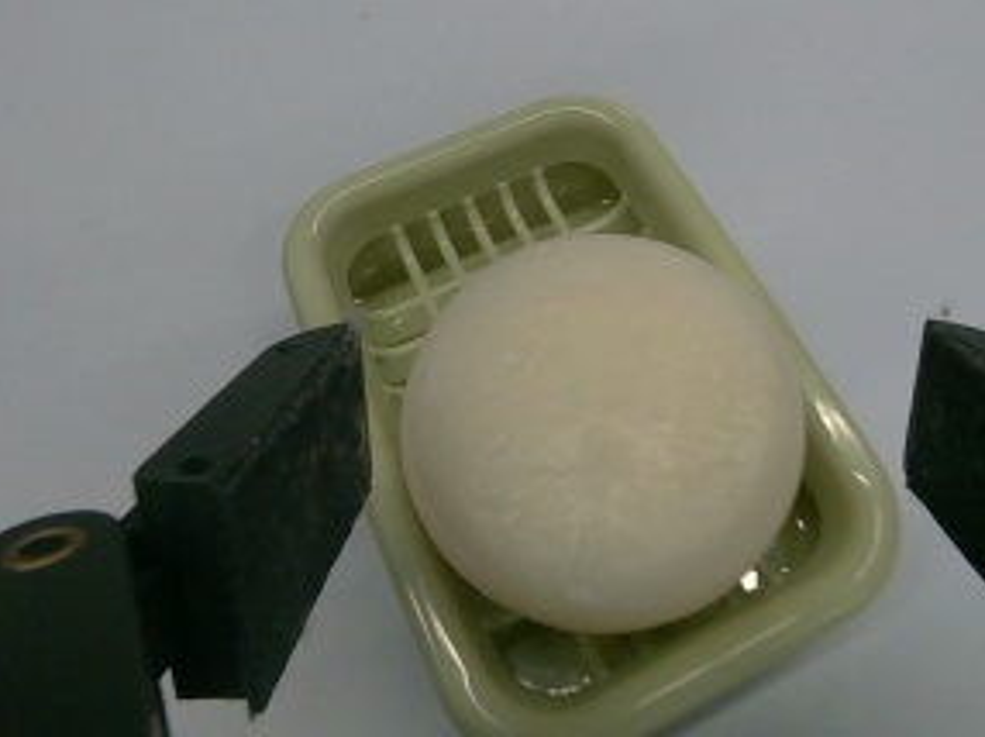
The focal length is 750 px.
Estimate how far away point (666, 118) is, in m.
0.207
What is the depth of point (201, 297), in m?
0.187
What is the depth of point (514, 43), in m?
0.221
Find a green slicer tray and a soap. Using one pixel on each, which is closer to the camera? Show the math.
Green slicer tray: pixel (563, 170), depth ≈ 17.6 cm
Soap: pixel (604, 418), depth ≈ 11.4 cm
Compare the depths: 11.4 < 17.6
Answer: soap
